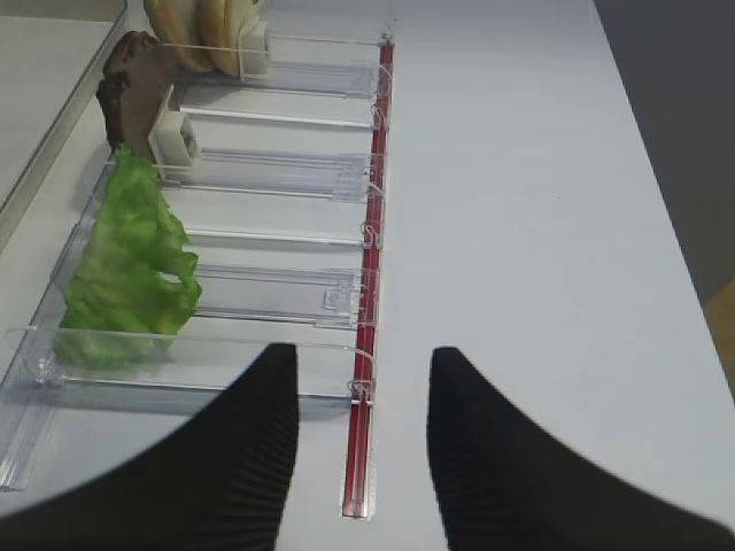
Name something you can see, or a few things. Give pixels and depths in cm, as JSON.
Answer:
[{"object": "red strip", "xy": [366, 344], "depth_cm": 31.8}]

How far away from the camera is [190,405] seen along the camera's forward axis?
0.294 meters

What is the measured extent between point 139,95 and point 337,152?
0.456 ft

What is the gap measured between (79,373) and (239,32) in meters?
0.256

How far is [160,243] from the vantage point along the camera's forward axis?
0.869ft

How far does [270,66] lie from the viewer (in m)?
0.471

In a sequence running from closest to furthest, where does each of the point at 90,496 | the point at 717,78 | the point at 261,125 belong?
the point at 90,496, the point at 261,125, the point at 717,78

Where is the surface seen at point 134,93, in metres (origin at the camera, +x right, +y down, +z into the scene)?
(-0.136, -0.096, 0.327)

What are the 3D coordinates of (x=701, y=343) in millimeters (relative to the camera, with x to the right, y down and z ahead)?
(191, 50, 328)

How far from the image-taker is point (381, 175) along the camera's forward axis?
40.1 centimetres

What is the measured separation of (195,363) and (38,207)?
165 mm

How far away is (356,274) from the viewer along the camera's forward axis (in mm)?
347

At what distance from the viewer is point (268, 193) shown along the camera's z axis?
1.269 ft

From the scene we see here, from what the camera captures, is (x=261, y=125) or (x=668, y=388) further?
(x=261, y=125)

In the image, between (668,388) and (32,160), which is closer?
(668,388)

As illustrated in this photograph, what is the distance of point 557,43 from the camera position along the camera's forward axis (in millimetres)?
511

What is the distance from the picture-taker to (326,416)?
292mm

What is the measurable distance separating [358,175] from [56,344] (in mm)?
215
